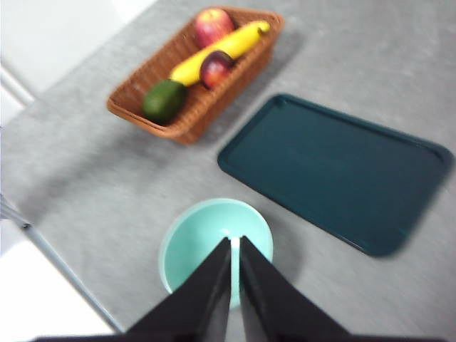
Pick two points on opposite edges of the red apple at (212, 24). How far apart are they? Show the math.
Physical span ≈ 6.5 cm
Endpoints: (196, 33), (229, 16)
Apparent span = √((229 - 196)² + (33 - 16)²) = 37 px
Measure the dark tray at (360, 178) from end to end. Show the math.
Physical span ≈ 26.0 cm
Endpoints: (255, 115), (422, 210)
Apparent span = √((422 - 255)² + (210 - 115)²) = 192 px
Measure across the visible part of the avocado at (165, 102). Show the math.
Physical span ≈ 5.3 cm
Endpoints: (151, 89), (176, 112)
Apparent span = √((176 - 151)² + (112 - 89)²) = 34 px
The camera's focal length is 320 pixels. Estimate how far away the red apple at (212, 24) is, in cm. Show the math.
Distance = focal length · physical span / apparent span = 320 · 6.5 / 37 = 56.2 cm
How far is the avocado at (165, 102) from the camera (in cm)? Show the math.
Distance = focal length · physical span / apparent span = 320 · 5.3 / 34 = 49.9 cm
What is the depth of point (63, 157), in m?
0.582
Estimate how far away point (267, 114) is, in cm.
49.9
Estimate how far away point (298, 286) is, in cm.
34.2
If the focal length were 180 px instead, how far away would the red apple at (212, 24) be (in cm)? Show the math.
Distance = focal length · physical span / apparent span = 180 · 6.5 / 37 = 31.6 cm
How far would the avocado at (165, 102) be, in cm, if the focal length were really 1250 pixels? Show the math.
Distance = focal length · physical span / apparent span = 1250 · 5.3 / 34 = 194.9 cm
